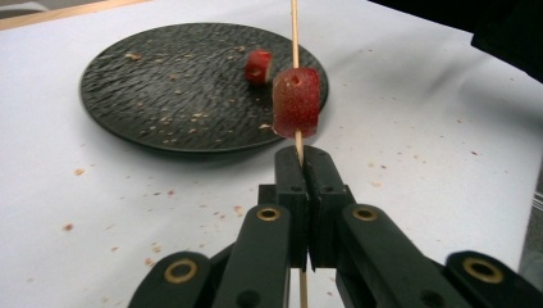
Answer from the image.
Which way the black textured plate @ 168,95 moves to reach the red fruit chunk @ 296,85, left or right in the image: right.
Pushing the black textured plate @ 168,95 to the red fruit chunk moves it, in depth from the camera, closer
